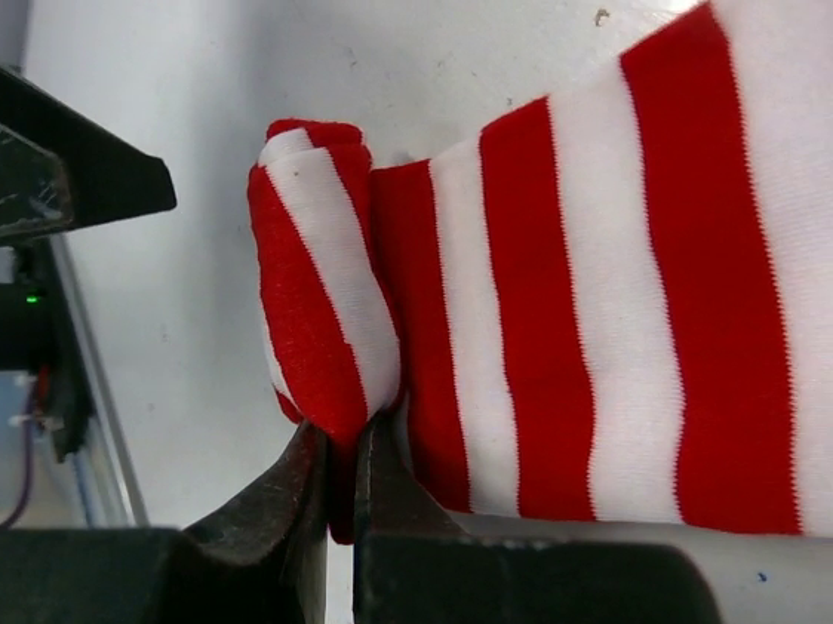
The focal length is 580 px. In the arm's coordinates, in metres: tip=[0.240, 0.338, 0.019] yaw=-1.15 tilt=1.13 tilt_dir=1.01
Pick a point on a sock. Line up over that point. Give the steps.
Sock: at (601, 277)
Spot straight below the gripper: (369, 422)
Gap right in the image ≈ 0.066 m
Gap up in the image ≈ 0.033 m
Image right, in the arm's axes = (cos(yaw), sin(yaw)) = (cos(-1.15), sin(-1.15)) = (0.408, -0.913)
Image up, in the arm's axes = (-sin(yaw), cos(yaw)) = (0.913, 0.408)
Move = gap right * image right + gap up * image up = 0.066 * (0.408, -0.913) + 0.033 * (0.913, 0.408) = (0.057, -0.047) m
Goal = tip + move = (0.240, 0.338) + (0.057, -0.047) = (0.297, 0.291) m
Distance to move = sqrt(0.057^2 + (-0.047)^2) = 0.074 m
Lined up before the move (within 0.02 m)? 0.074 >= 0.02, so no
